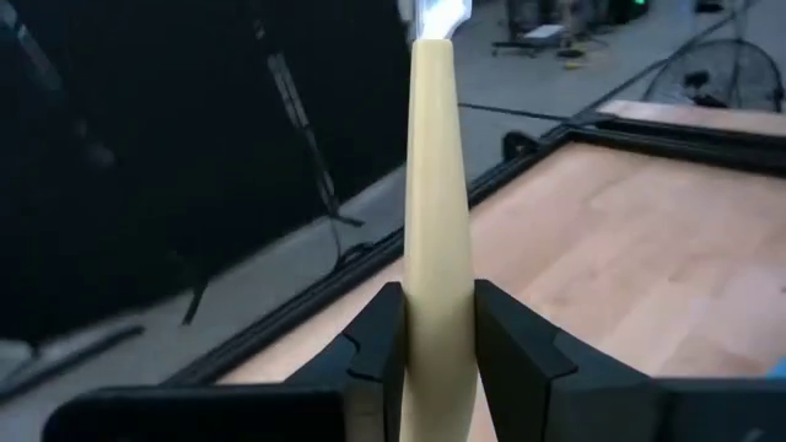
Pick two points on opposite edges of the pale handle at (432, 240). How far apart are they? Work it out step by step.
True size ≈ 1.7 cm
Endpoints: (406, 240), (469, 241)
Size in the image = √((469 − 406)² + (241 − 240)²) = 63 px
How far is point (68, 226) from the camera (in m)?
1.71
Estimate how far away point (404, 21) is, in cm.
232.5
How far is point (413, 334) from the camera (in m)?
0.10
